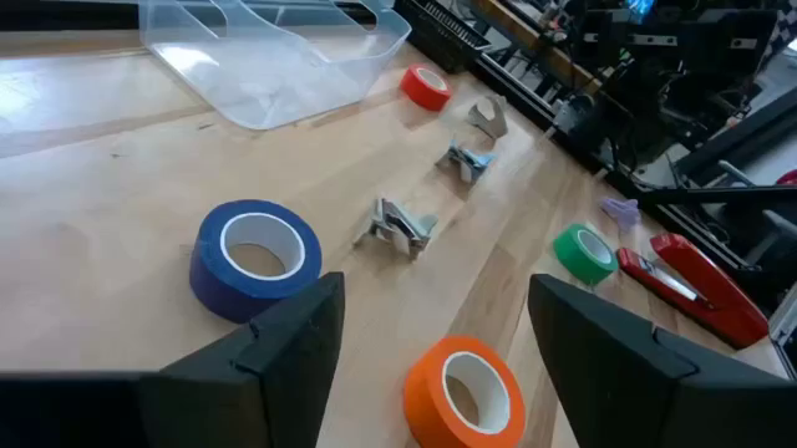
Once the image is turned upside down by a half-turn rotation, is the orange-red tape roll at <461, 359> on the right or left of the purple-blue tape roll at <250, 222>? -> left
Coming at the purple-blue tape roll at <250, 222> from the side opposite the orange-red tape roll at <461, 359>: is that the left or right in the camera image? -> left
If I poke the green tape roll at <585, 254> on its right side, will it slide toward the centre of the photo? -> yes
